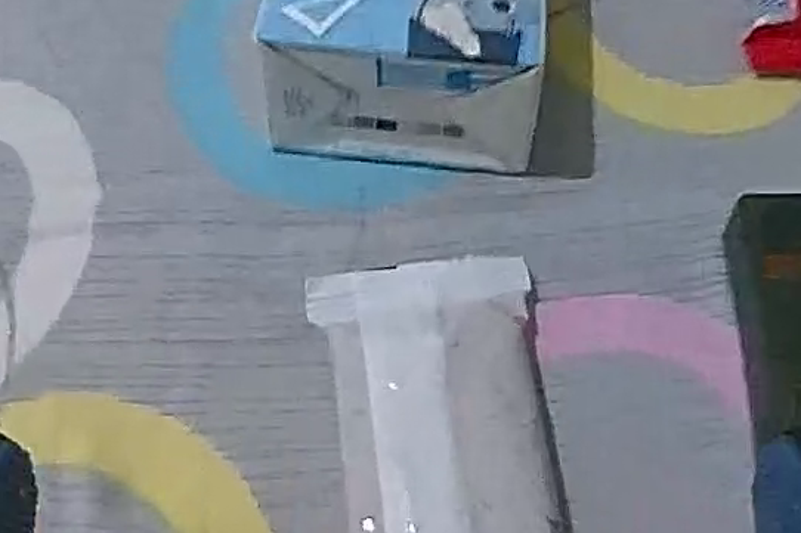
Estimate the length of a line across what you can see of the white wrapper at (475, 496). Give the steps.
Real size: about 4.1 cm
Edge pixels: (348, 514), (561, 485)
Size in the image = sqrt((561 - 348)^2 + (514 - 485)^2) = 215 px
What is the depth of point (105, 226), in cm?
21.0
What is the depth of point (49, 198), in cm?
21.4
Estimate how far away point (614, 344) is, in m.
0.194
